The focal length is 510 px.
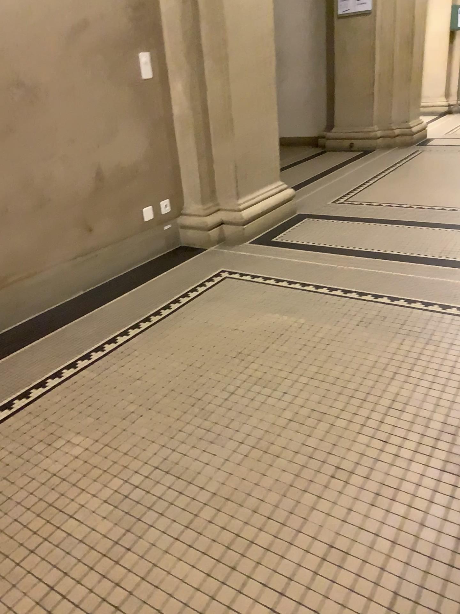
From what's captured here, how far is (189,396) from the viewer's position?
6.28 feet

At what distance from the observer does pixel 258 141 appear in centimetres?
361

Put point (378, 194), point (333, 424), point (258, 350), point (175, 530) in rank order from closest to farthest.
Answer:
point (175, 530) < point (333, 424) < point (258, 350) < point (378, 194)

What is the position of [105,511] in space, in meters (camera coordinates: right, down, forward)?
(-0.35, 0.59, 1.44)

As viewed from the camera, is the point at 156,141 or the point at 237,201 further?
the point at 237,201

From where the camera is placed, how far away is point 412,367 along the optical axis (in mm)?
1960

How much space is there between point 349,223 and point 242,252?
0.94 metres

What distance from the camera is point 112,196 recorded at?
10.0 feet

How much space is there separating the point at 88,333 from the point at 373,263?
165 centimetres

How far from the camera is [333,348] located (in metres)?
2.14

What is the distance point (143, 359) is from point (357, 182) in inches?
137

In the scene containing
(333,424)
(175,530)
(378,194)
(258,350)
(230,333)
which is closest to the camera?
(175,530)

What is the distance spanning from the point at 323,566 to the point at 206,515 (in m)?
0.34

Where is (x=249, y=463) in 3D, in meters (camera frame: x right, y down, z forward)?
(0.06, 0.50, 1.56)

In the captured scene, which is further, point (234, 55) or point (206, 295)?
point (234, 55)

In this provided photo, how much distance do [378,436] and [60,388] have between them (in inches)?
48.4

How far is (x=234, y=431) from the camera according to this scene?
171cm

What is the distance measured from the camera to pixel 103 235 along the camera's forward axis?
10.0 ft

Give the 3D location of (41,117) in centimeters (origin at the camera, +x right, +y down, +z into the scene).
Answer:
(-96, -93, 259)

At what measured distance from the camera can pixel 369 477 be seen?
1463mm

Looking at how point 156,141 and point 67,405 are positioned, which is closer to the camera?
point 67,405

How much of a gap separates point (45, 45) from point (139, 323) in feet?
4.82

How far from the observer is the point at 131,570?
1.25 m
